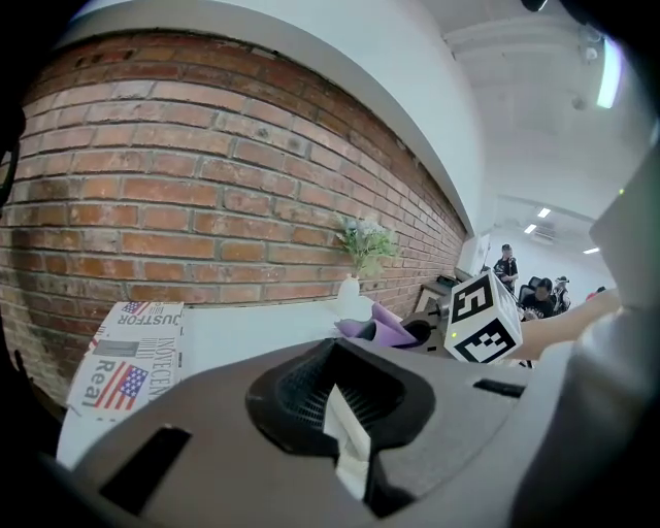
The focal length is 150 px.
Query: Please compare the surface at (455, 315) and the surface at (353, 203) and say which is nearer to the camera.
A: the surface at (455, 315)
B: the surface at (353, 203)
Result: A
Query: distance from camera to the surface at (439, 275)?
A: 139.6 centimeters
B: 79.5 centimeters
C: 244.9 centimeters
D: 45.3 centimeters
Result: A
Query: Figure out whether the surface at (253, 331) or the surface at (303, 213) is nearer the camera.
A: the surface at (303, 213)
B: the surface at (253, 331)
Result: B
